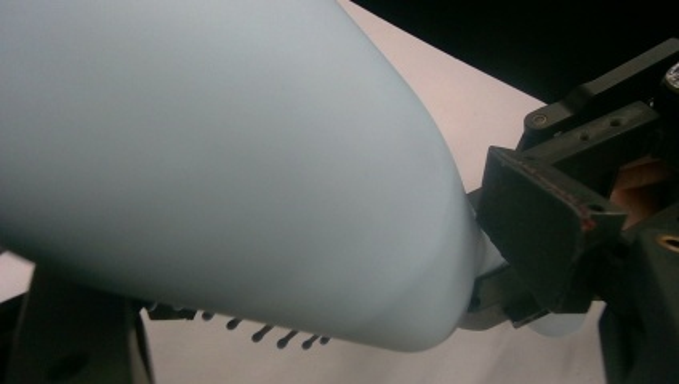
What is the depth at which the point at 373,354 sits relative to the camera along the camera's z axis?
0.174 m

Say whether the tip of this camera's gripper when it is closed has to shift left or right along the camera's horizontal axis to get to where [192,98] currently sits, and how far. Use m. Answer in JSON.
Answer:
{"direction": "left", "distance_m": 0.022}

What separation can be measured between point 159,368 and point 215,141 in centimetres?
14.8

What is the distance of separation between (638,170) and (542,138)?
41 millimetres

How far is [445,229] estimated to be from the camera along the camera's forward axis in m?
0.085

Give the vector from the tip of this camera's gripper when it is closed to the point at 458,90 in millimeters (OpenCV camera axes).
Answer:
(129, -111, 283)

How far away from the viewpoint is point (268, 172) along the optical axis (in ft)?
0.156

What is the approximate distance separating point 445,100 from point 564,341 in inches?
10.00

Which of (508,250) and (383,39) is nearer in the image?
(508,250)

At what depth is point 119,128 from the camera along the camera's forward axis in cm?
3.7

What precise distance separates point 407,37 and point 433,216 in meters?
0.434

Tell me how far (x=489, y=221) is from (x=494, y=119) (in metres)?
0.300

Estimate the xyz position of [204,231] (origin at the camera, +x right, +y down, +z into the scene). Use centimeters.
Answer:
(-1.8, 0.5, 4.6)

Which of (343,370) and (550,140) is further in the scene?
(343,370)

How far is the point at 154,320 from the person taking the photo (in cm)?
16.1

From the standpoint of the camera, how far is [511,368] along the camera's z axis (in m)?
0.185

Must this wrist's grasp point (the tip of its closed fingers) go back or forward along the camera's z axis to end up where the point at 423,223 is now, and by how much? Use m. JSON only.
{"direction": "back", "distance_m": 0.029}

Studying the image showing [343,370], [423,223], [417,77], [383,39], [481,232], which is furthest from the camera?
[383,39]

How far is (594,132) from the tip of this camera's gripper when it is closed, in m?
0.084

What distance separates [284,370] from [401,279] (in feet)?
0.366

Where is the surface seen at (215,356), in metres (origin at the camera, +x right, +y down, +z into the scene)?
(-0.057, 0.074, 0.157)

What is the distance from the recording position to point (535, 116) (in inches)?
5.14

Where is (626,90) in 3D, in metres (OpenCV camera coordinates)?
(0.100, -0.036, 0.120)

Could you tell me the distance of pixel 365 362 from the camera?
170mm

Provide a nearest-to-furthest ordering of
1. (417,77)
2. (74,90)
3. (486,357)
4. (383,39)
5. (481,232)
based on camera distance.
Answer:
(74,90) → (481,232) → (486,357) → (417,77) → (383,39)

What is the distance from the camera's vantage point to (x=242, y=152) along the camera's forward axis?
4.5 centimetres

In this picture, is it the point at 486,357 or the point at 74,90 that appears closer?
the point at 74,90
